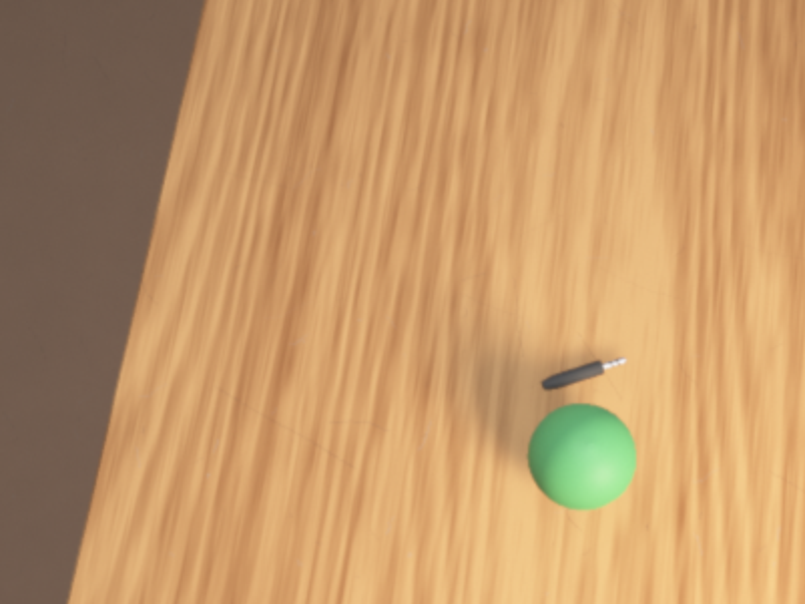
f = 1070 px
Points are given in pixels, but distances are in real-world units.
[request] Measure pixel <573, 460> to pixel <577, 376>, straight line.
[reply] 7.4 cm
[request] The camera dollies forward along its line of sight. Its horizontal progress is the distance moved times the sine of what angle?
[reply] 19 degrees
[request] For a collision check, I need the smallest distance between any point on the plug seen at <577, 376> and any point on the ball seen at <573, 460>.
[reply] 2.1 cm
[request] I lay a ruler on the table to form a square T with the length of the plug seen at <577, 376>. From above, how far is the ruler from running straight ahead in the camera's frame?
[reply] 18 degrees
